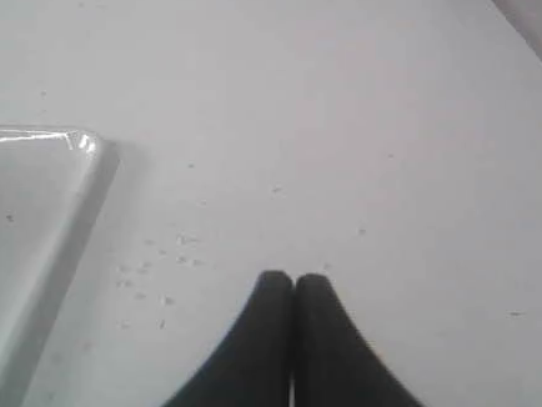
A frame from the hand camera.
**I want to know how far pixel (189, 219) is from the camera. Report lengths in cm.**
That's 39.1 cm.

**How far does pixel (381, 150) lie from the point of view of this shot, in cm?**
44.5 cm.

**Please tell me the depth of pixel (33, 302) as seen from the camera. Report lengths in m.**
Approximately 0.339 m.

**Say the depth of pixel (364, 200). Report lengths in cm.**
That's 40.2 cm.

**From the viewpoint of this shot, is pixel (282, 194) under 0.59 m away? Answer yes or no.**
Yes.

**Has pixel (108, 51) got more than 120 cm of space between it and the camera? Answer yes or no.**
No.

